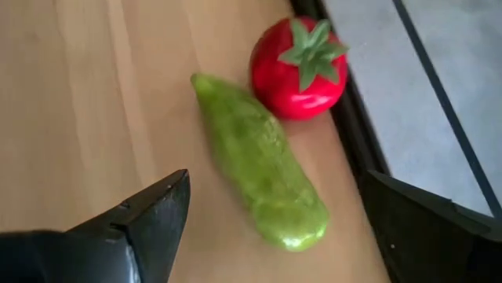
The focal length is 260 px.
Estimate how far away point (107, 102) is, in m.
0.18
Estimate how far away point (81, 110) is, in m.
0.18
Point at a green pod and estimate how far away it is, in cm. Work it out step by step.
Location: (253, 156)
Opposite edges: (211, 76), (305, 248)
Span in pixels = sqrt((305 - 211)^2 + (248 - 76)^2) = 196 px
Physical span ≈ 12.2 cm
Distance = focal length * physical span / span in pixels = 260 * 12.2 / 196 = 16.2 cm
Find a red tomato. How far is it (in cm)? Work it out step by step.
Location: (295, 104)
Opposite edges: (298, 18), (298, 119)
Span in pixels = 119 - 18 = 101 px
Physical span ≈ 6.3 cm
Distance = focal length * physical span / span in pixels = 260 * 6.3 / 101 = 16.2 cm
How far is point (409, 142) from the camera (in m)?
1.24
